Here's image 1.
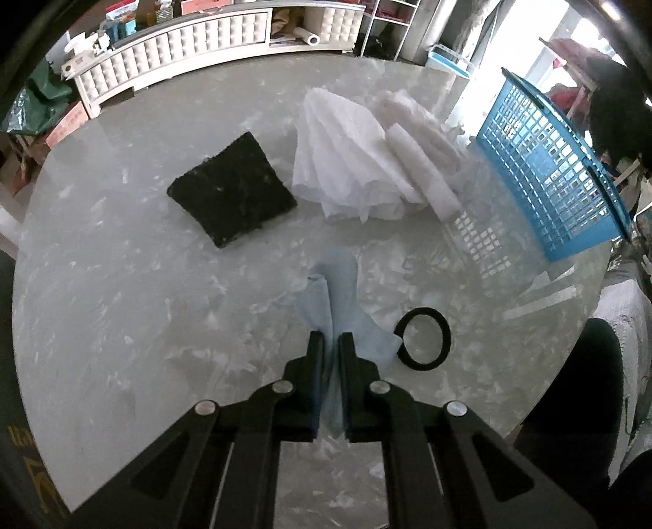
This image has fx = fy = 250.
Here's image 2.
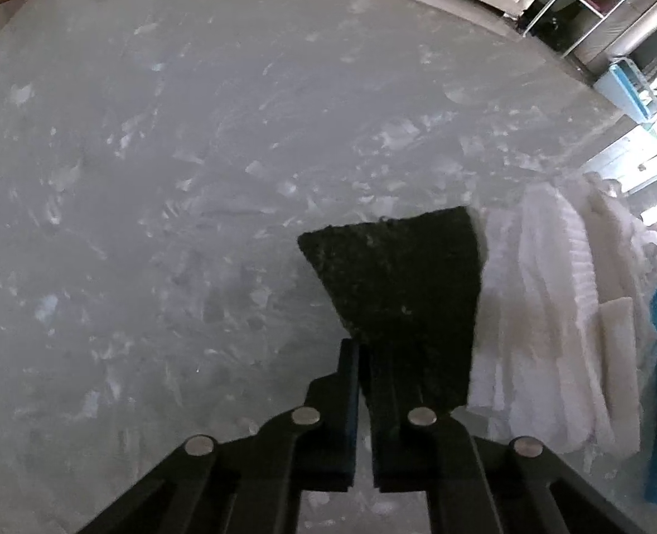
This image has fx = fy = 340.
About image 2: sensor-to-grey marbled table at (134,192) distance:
0.142m
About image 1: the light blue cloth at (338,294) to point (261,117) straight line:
0.225m
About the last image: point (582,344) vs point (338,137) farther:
point (338,137)
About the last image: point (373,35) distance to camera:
0.212m
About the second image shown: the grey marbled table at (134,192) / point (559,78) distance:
0.418m
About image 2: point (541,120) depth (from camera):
0.237m
